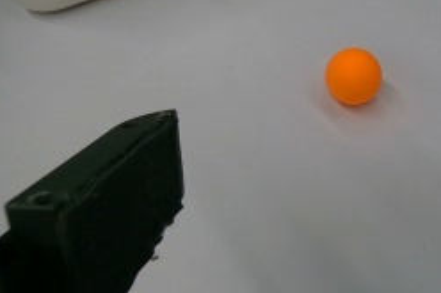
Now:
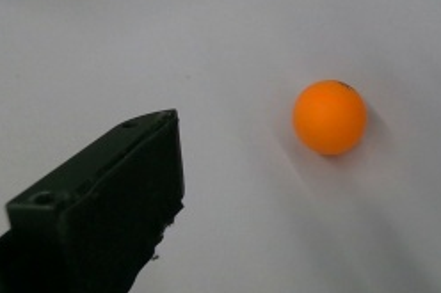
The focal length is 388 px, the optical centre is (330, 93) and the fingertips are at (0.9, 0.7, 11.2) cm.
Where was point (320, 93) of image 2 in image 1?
[347, 54]
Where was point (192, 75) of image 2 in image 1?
[235, 65]
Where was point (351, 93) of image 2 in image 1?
[369, 54]
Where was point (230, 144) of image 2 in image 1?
[273, 108]
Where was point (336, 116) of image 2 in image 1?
[360, 71]
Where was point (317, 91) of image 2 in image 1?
[344, 54]
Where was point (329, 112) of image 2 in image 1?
[355, 68]
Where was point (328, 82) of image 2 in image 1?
[350, 49]
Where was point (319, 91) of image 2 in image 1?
[345, 54]
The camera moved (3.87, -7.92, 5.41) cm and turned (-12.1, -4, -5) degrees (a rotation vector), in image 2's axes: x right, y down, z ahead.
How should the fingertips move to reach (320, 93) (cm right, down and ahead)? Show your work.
Match in image 1: (347, 54)
Lens distortion: small
Corrected for the turn = (347, 54) rotated by (12.1, 4, 5) degrees = (383, -29)
Disparity in y = -29 − 93 = -122 px
Pixels from centre = -29 − 93 = -122 px
Depth = (focal length × move down − pixels from centre × move ahead) ÷ disparity = (388 × (-7.92) − (-122) × 5.41) ÷ (-122) = (-3072.96 − (-660.02)) ÷ (-122) = -2412.94 ÷ (-122) = 19.8 cm
Right of the camera = (x − centre x) × depth ÷ focal length = (320 − 330) × 19.8 ÷ 388 = -0.5 cm
Down from the camera = (y − centre y) × depth ÷ focal length = (93 − 93) × 19.8 ÷ 388 = 0.0 cm
Offset = (right, down, depth) − fingertips = (-0.5, 0.0, 19.8) − (0.9, 0.7, 11.2) = (-1.4, -0.7, 8.6) cm
Between the fingers? no
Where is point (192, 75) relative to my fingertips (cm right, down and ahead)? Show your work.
Match in image 1: (235, 65)
Lens distortion: small
Corrected for the turn = (235, 65) rotated by (12.1, 4, 5) degrees = (267, -26)
Disparity in y = -26 − 75 = -101 px
Pixels from centre = -26 − 93 = -119 px
Depth = (focal length × move down − pixels from centre × move ahead) ÷ disparity = (388 × (-7.92) − (-119) × 5.41) ÷ (-101) = (-3072.96 − (-643.79)) ÷ (-101) = -2429.17 ÷ (-101) = 24.1 cm
Right of the camera = (x − centre x) × depth ÷ focal length = (192 − 330) × 24.1 ÷ 388 = -8.6 cm
Down from the camera = (y − centre y) × depth ÷ focal length = (75 − 93) × 24.1 ÷ 388 = -1.1 cm
Offset = (right, down, depth) − fingertips = (-8.6, -1.1, 24.1) − (0.9, 0.7, 11.2) = (-9.5, -1.8, 12.9) cm
Between the fingers? no
